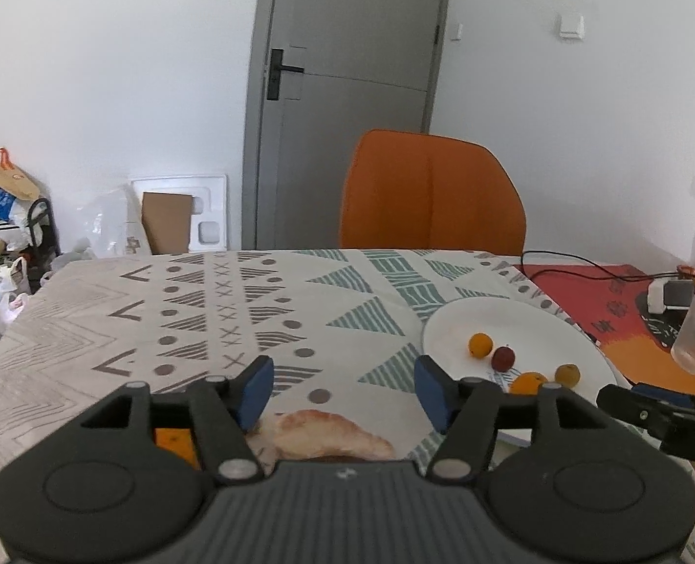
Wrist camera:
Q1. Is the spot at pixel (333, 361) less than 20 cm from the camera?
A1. no

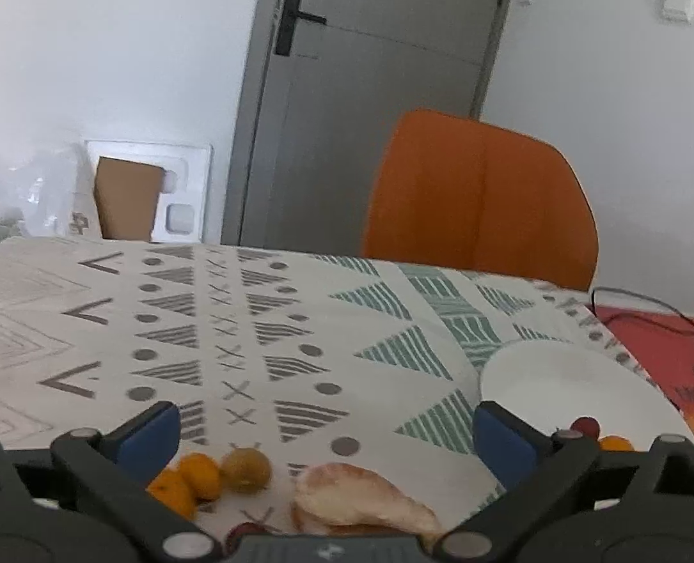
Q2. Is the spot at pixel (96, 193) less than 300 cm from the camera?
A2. yes

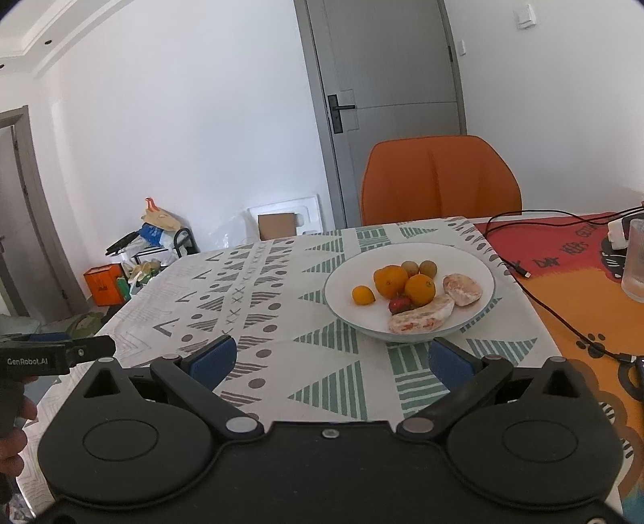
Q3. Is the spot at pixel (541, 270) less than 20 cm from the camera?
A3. no

